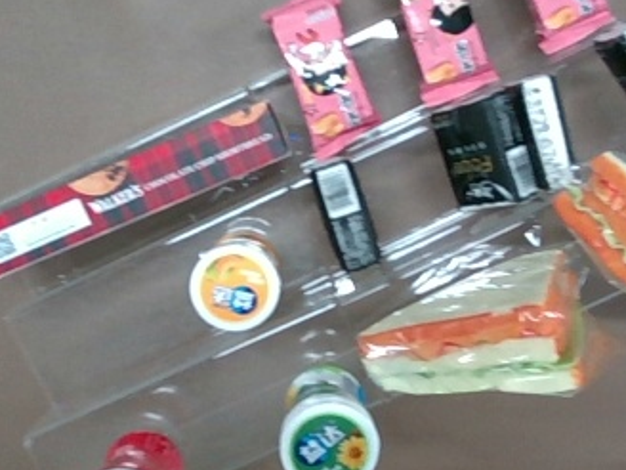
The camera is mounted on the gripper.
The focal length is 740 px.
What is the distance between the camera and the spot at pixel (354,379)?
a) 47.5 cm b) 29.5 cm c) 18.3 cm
a
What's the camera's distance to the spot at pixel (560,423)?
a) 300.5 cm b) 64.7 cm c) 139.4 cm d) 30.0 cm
b
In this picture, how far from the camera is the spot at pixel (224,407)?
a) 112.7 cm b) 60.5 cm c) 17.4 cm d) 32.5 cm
b
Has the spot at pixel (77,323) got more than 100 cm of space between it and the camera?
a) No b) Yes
a
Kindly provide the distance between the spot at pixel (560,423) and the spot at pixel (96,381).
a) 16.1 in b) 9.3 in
a
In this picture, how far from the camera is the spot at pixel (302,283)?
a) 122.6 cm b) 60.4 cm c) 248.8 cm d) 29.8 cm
b
